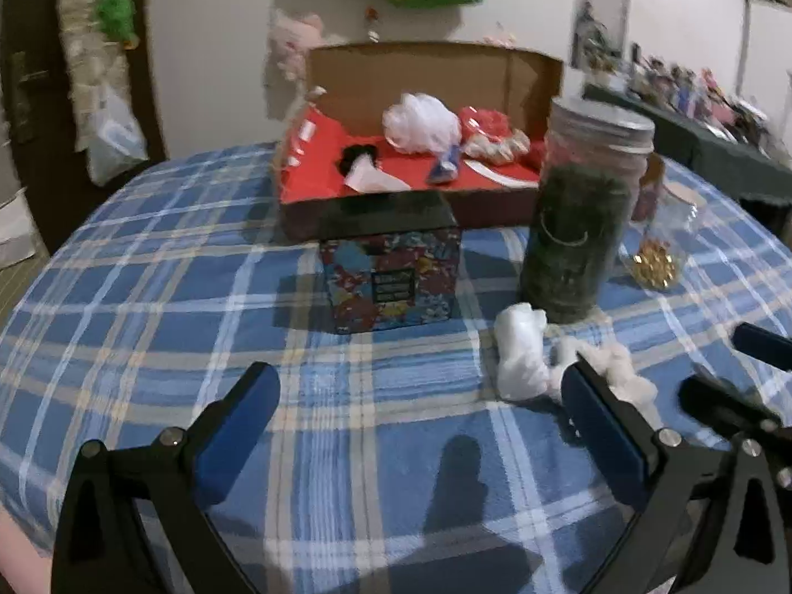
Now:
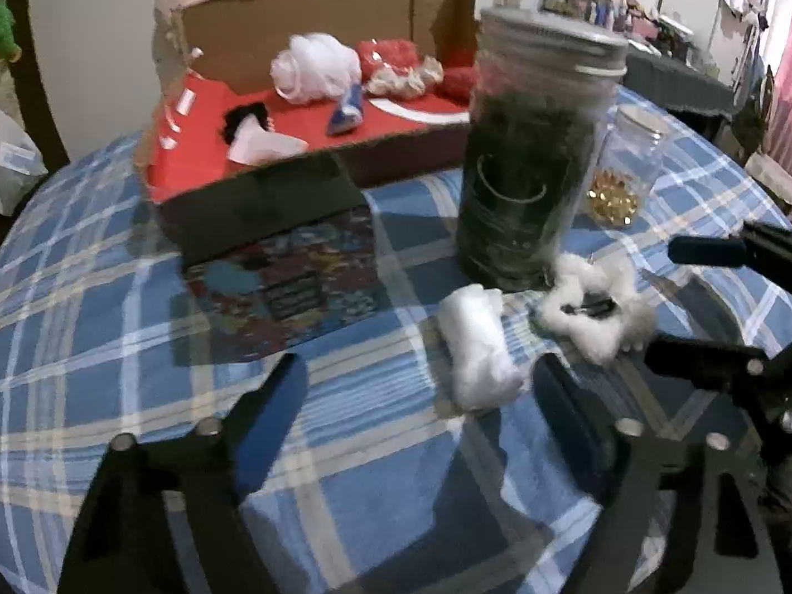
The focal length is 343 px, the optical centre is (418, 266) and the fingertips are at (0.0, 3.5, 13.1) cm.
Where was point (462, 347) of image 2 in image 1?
[507, 346]
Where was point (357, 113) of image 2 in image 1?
[453, 169]
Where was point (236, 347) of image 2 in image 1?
[334, 317]
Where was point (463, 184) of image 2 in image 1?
[530, 234]
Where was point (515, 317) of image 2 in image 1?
[555, 339]
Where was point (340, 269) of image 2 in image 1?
[431, 272]
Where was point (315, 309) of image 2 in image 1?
[404, 301]
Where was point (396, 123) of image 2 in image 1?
[484, 182]
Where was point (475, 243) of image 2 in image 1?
[532, 278]
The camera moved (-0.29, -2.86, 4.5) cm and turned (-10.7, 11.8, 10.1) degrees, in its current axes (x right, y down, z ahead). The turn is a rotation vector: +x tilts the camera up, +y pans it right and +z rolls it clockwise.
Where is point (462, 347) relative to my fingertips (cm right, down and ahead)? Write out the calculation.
Same point in image 1: (507, 346)
Lens distortion: small
Corrected for the turn = (507, 346) rotated by (10.7, -11.8, -10.1) degrees = (440, 269)
Shift in y = 269 - 347 = -78 px
Pixels from centre = 269 - 266 = 3 px
Depth = (focal length · move down - pixels from centre · move ahead) / shift = (343 · (-2.86) - 3 · 4.5) / (-78) = (-980.98 - 13.5) / (-78) = -994.48 / (-78) = 12.7 cm
Right of the camera = (x - centre x) · depth / focal length = (462 - 418) · 12.7 / 343 = 1.6 cm
Down from the camera = (y - centre y) · depth / focal length = (347 - 266) · 12.7 / 343 = 3.0 cm
Offset = (right, down, depth) - fingertips = (1.6, 3.0, 12.7) - (0.0, 3.5, 13.1) = (1.6, -0.5, -0.4) cm
Would closing now pinch that exact spot? yes
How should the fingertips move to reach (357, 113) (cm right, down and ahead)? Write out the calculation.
Same point in image 1: (453, 169)
Lens distortion: too large to triangulate
Depth ≈ 24.6 cm
Right of the camera ≈ -4.8 cm
Down from the camera ≈ -12.0 cm
Offset = (right, down, depth) - fingertips = (-4.8, -12.0, 24.6) - (0.0, 3.5, 13.1) = (-4.8, -15.5, 11.5) cm
Would closing now pinch that exact spot? no
